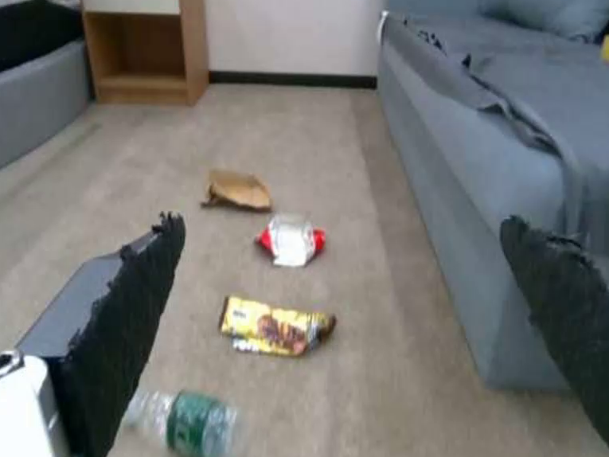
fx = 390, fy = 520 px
Quick one: the spot at (21,91) or the spot at (450,192), which is farther out from the camera? Answer: The spot at (21,91).
Pick the farther one: the spot at (590,47) or the spot at (107,165). Answer: The spot at (107,165).
I need the depth offset of the spot at (219,157) relative to the spot at (252,366), please. Answer: 620 millimeters.
How far from the camera would you say the spot at (141,5) is? Answer: 1497 millimeters.
Work out how far the spot at (107,165) is from the spot at (219,157). Answer: 336 millimeters.
Measure the spot at (590,47) to the spot at (252,366), straight line. Answer: 989 millimeters.
